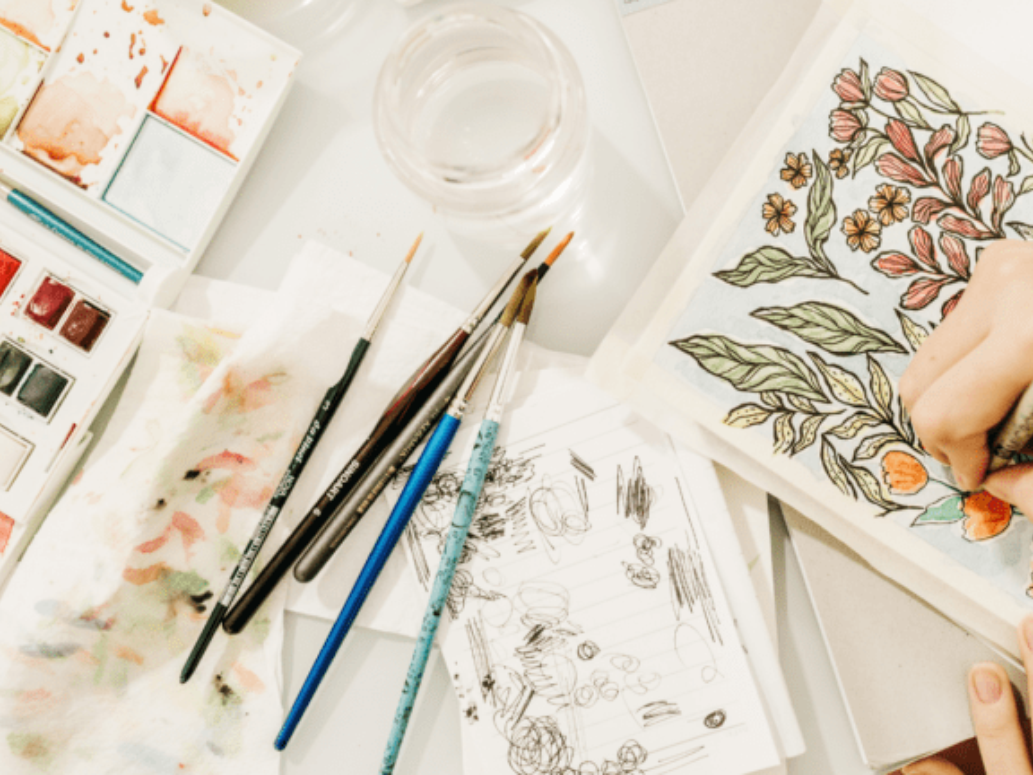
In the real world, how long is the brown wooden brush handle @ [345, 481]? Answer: 12.8 centimeters
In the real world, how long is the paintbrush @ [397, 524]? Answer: 17.8 centimeters
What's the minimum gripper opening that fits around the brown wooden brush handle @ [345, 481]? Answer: 0.7 centimeters
